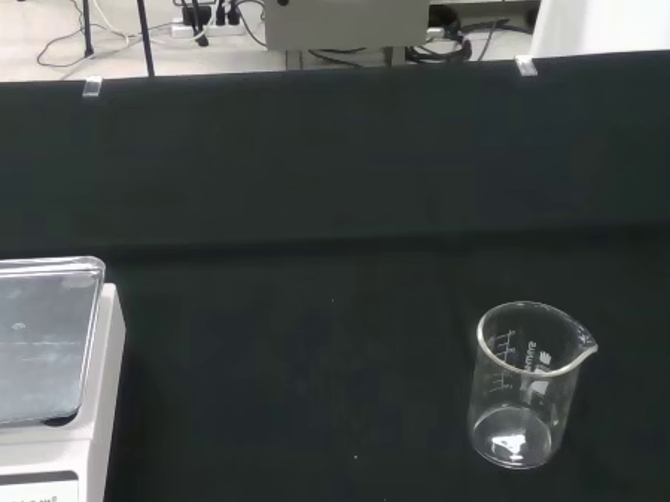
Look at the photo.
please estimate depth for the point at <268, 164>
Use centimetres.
89.9

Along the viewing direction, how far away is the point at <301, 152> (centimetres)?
91.7

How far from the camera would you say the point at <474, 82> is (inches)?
40.7

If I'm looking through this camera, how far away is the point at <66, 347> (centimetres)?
59.4

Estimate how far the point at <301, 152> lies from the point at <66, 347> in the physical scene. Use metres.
0.389

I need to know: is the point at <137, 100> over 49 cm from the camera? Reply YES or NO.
YES.

